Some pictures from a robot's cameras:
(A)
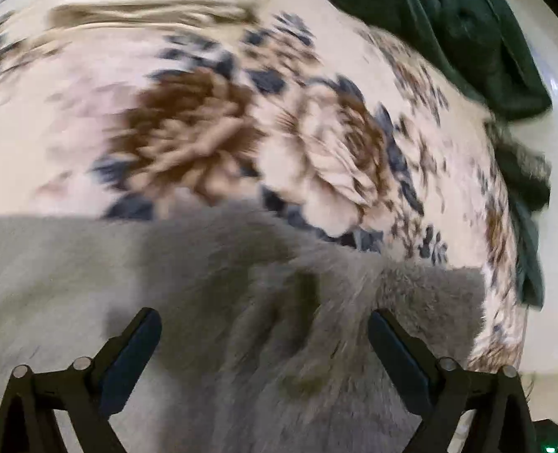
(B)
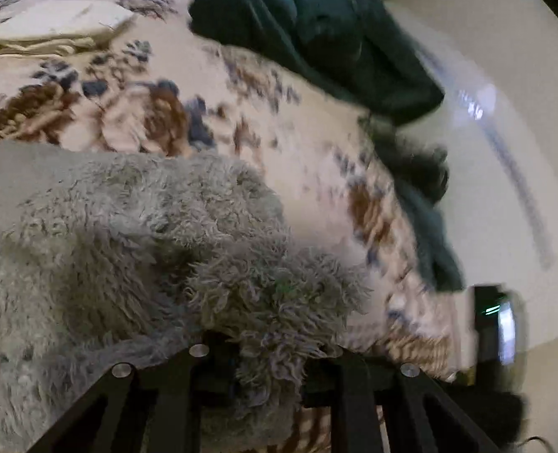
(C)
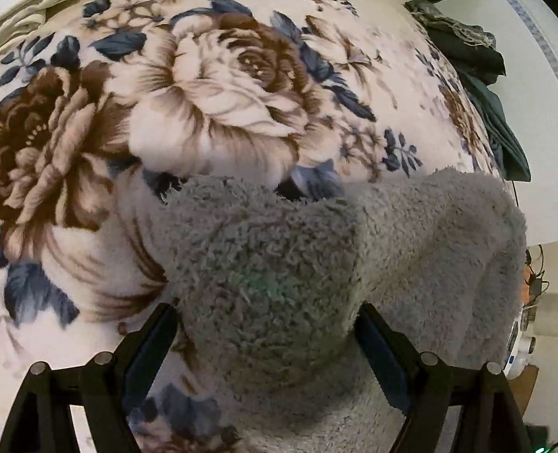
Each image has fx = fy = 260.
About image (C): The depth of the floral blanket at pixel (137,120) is 137 mm.
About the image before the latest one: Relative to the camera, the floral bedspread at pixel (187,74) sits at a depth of 359 mm.
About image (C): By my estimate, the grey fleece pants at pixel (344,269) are 101 mm from the camera.
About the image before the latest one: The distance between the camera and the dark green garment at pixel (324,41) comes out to 481 mm.
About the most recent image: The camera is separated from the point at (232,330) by 95 mm.
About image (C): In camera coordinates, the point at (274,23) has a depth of 199 mm.
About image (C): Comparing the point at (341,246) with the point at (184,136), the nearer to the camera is the point at (341,246).
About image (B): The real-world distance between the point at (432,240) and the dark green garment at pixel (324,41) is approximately 557 mm.
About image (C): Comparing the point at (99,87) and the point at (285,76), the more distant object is the point at (285,76).
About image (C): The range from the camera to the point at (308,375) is 98 mm.
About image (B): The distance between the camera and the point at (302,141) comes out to 454 mm.
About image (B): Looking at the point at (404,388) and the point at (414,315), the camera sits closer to the point at (404,388).
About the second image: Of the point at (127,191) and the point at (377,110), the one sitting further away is the point at (377,110).
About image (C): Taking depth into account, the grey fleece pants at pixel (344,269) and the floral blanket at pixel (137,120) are 156 mm apart.
